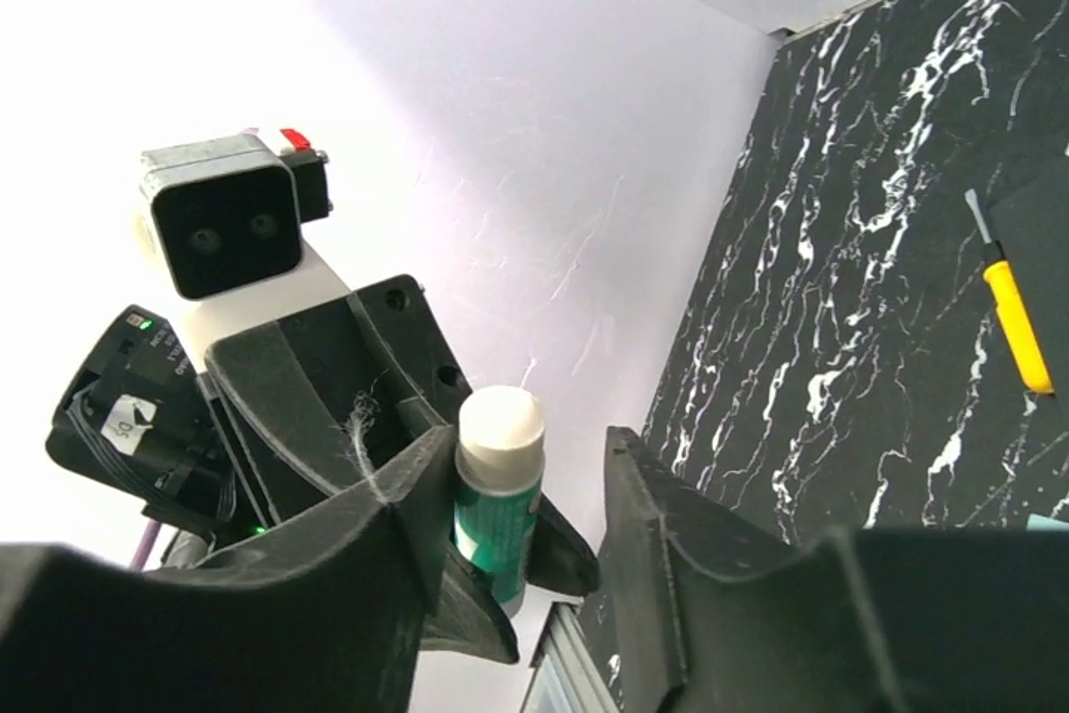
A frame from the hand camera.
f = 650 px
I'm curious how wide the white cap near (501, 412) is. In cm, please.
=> Looks like 1.7 cm.
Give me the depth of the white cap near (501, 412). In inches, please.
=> Its depth is about 5.1 in.
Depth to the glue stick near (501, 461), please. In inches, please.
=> 5.0 in or so.
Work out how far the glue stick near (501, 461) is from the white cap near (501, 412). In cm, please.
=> That's roughly 1.0 cm.
